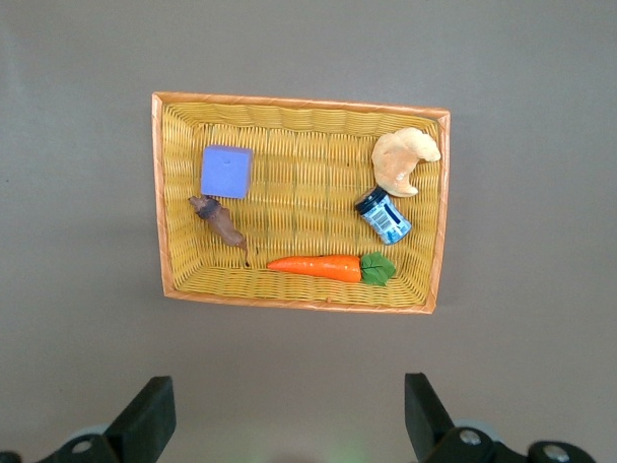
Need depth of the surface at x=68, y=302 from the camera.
About 0.634 m from the camera.
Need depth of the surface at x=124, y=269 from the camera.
About 0.622 m from the camera.
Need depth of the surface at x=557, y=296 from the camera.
About 0.605 m from the camera.
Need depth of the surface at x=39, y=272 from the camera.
About 0.627 m from the camera.
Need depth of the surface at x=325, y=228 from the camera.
About 0.598 m from the camera.
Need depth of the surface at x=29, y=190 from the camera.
About 0.606 m from the camera.
